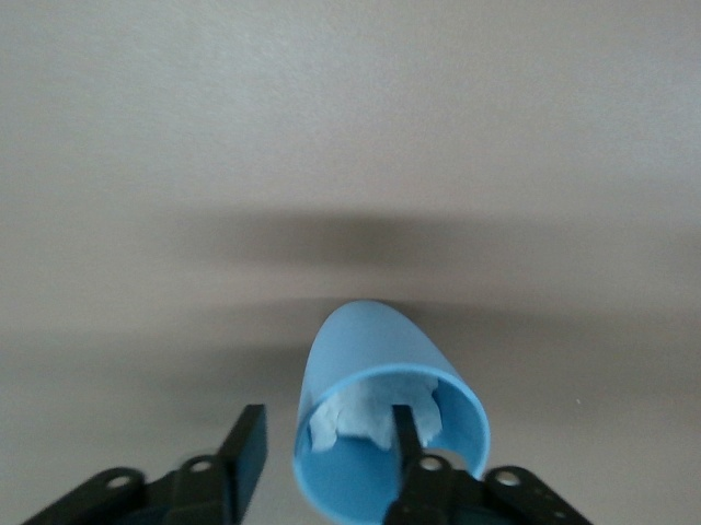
Measured from the camera, the spot at pixel (6, 322) is 24.8 cm away.
The estimated depth of the spot at pixel (272, 434) from the camera is 28.6 cm.
In camera coordinates, the spot at pixel (221, 132) has a depth of 22.9 cm.
